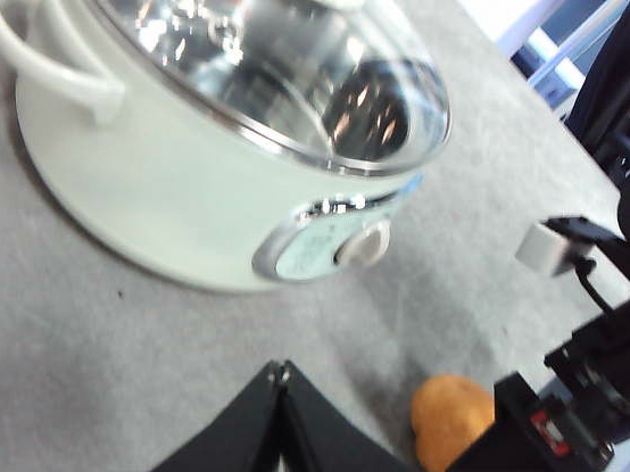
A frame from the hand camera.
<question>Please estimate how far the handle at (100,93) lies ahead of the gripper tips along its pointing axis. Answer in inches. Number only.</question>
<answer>4.9</answer>
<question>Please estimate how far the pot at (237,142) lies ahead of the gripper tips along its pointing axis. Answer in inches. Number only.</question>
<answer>4.7</answer>
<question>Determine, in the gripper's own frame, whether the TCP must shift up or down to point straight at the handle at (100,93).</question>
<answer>up</answer>
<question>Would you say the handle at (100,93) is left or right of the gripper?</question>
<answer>left</answer>
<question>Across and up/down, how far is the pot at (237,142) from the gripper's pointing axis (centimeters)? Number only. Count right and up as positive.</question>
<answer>-1.9, 4.6</answer>
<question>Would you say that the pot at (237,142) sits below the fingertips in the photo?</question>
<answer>no</answer>
